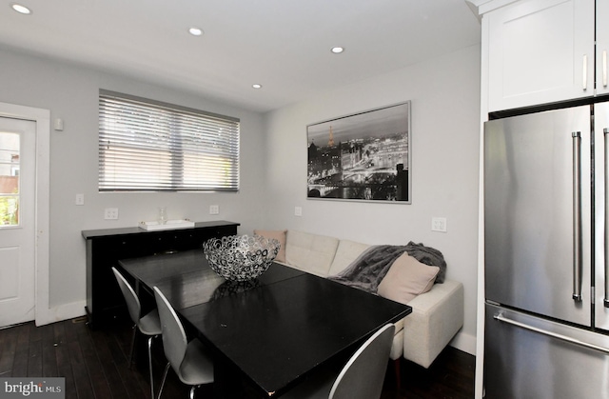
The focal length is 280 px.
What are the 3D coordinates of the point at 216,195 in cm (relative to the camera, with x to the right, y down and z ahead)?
(-124, -5, 398)

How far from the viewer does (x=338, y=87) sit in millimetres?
3355

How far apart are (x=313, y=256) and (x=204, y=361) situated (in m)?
2.01

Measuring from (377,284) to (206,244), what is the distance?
1.46m

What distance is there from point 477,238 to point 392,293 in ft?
2.88

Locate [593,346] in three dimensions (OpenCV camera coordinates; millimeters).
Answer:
(1344, 682, 1318)

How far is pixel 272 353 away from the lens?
3.38 ft

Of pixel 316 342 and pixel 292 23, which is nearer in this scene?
pixel 316 342

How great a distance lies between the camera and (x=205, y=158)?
3863 mm

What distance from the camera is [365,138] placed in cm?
309

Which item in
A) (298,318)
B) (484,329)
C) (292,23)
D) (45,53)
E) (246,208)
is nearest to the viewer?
(298,318)

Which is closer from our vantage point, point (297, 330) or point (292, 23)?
point (297, 330)

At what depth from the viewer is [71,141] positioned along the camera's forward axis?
9.53 ft

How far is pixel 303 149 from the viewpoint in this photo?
3.86 m

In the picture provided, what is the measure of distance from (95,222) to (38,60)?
165 cm

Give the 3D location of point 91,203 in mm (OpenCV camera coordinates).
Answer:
(-2272, 41, 3027)

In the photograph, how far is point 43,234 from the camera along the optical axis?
2.76 m

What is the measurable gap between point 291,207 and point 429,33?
259 centimetres

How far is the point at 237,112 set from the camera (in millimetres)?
4164

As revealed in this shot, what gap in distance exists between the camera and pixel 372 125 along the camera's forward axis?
303 centimetres

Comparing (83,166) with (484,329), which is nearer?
(484,329)

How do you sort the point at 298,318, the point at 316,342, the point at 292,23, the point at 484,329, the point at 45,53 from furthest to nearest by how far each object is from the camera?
the point at 45,53, the point at 292,23, the point at 484,329, the point at 298,318, the point at 316,342

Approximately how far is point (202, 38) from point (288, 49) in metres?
0.71
